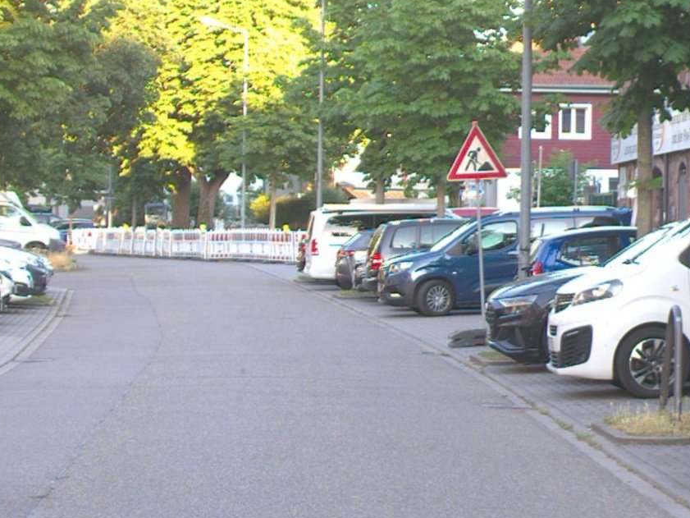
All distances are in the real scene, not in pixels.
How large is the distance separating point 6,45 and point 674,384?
27.7 metres

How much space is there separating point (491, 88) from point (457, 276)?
1014 centimetres

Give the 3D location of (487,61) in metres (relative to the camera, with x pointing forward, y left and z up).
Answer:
(58.62, -2.98, 4.10)

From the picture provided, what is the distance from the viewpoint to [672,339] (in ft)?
86.0

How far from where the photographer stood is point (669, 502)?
1737 cm

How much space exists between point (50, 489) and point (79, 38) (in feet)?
124

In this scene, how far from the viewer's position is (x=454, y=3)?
59652 mm

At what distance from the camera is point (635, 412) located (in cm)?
2559

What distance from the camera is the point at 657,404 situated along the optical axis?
2618cm

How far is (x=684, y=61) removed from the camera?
105 feet

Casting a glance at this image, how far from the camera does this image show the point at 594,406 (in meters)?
26.7

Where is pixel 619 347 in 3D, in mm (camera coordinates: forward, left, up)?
(26118, -2558, -823)

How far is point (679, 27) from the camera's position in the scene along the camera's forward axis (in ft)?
104

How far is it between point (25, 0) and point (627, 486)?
36.0 metres

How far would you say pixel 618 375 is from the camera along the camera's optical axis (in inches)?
1029

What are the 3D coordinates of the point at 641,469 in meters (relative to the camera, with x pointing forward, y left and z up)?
(19.90, -2.10, -1.48)
